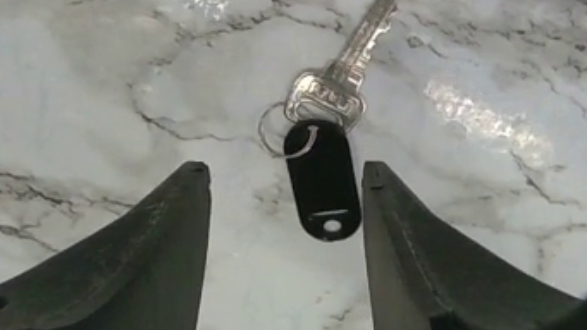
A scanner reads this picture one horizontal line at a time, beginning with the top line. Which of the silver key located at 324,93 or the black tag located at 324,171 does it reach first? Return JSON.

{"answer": "the silver key"}

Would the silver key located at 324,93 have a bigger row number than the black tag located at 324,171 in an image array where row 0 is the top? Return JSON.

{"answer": "no"}

